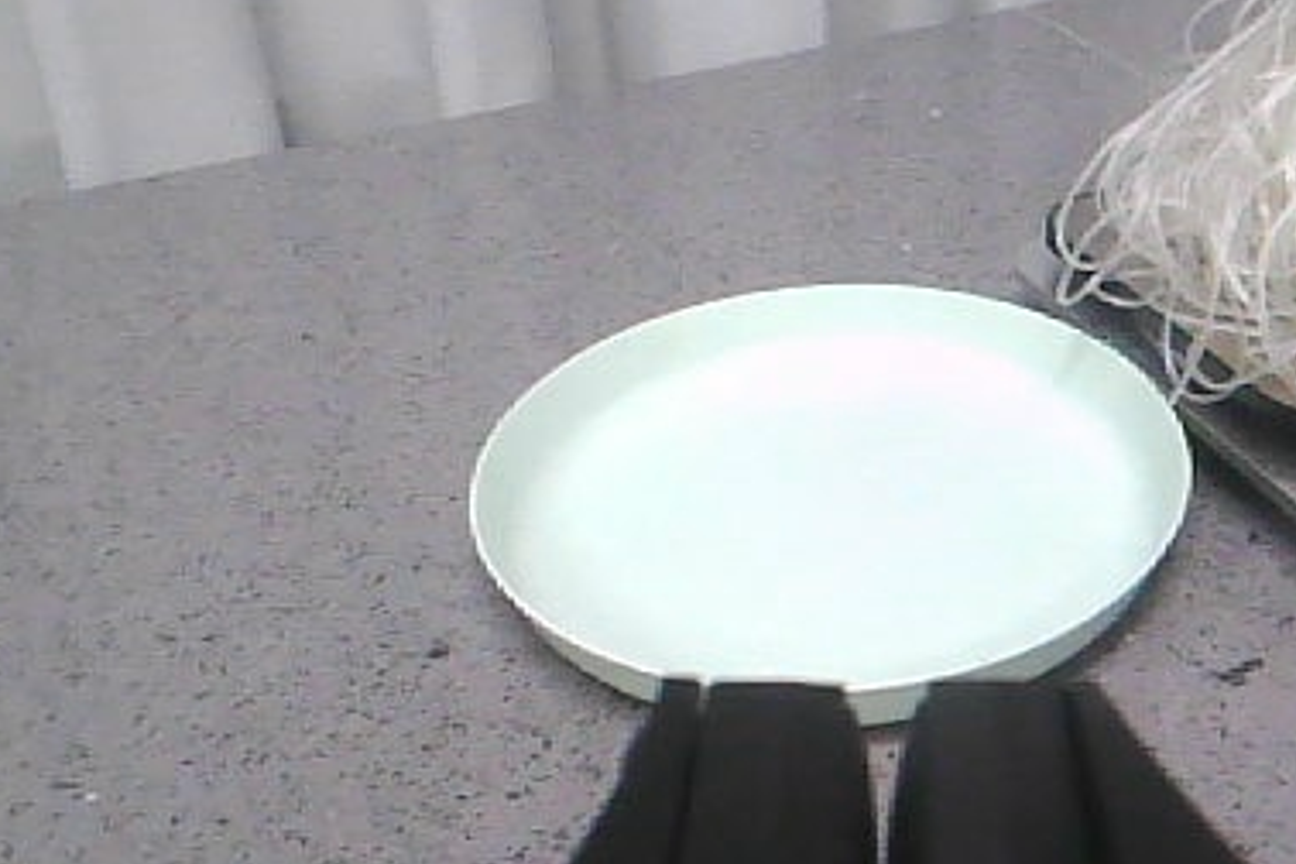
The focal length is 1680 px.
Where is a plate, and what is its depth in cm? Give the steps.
Position in the image: (876, 492)
Endpoints: (477, 460), (1173, 534)
Apparent size = √((1173 - 477)² + (534 - 460)²) = 700 px
Real size ≈ 18.3 cm
Depth = focal length × real size / apparent size = 1680 × 18.3 / 700 = 43.9 cm
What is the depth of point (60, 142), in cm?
65.9
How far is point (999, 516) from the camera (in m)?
0.440
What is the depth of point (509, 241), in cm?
60.7
